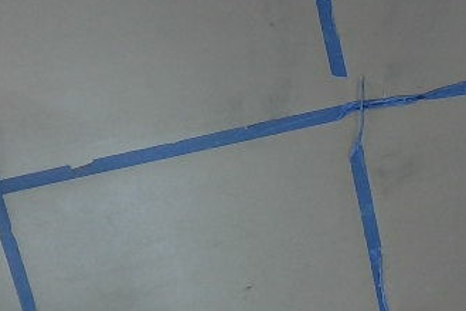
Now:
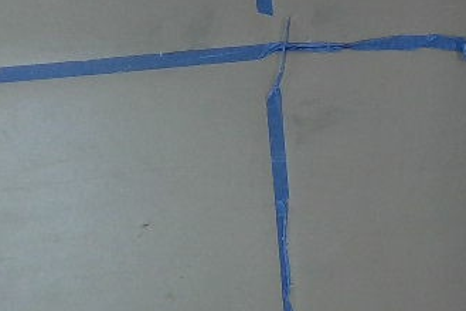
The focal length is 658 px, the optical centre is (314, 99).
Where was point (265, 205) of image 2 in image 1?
[359, 256]
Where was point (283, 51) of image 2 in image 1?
[361, 110]
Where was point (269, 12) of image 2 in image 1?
[344, 74]
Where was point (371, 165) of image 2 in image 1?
[458, 206]
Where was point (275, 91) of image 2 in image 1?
[357, 148]
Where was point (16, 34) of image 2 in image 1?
[107, 126]
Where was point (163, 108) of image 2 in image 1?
[253, 177]
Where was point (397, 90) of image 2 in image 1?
out of view
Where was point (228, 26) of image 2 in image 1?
[306, 92]
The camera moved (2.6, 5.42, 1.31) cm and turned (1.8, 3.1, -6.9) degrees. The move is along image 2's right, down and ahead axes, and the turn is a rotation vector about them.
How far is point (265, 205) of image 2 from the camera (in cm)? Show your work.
Same point in image 1: (359, 256)
Lens distortion: small
Without the rotation = (359, 256) rotated by (-1.8, -3.1, 6.9) degrees = (303, 280)
Shift in y = 280 - 205 = 75 px
Pixels from centre = 280 - 99 = 181 px
Depth = (focal length · move down - pixels from centre · move ahead) / shift = (658 · 5.42 - 181 · 1.31) / 75 = (3566.36 - 237.11) / 75 = 3329.25 / 75 = 44.4 cm
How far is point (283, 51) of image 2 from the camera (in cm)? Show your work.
Same point in image 1: (361, 110)
Lens distortion: small
Without the rotation = (361, 110) rotated by (-1.8, -3.1, 6.9) degrees = (323, 134)
Shift in y = 134 - 51 = 83 px
Pixels from centre = 134 - 99 = 35 px
Depth = (focal length · move down - pixels from centre · move ahead) / shift = (658 · 5.42 - 35 · 1.31) / 83 = (3566.36 - 45.85) / 83 = 3520.51 / 83 = 42.4 cm
